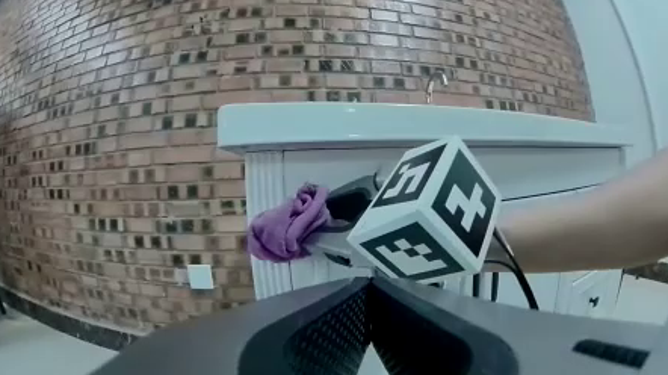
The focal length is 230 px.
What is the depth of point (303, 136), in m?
0.248
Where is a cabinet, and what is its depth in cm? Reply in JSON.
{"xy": [337, 174], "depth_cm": 30.0}
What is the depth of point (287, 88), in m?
0.737
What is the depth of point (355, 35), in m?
0.797
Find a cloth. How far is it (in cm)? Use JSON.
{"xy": [286, 227], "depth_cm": 21.2}
